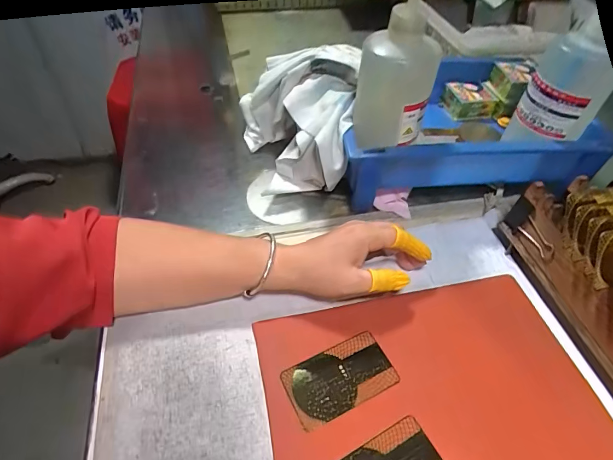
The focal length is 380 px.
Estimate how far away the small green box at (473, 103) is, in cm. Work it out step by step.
Opposite edges: (442, 101), (498, 101)
True size: about 7.7 cm
Size in pixels = 498 - 442 = 56 px
Depth = focal length * true size / size in pixels = 380 * 7.7 / 56 = 52.2 cm
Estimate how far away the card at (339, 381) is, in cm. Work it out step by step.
Opposite edges: (291, 404), (387, 357)
True size: about 8.5 cm
Size in pixels = sqrt((387 - 291)^2 + (404 - 357)^2) = 107 px
Depth = focal length * true size / size in pixels = 380 * 8.5 / 107 = 30.2 cm
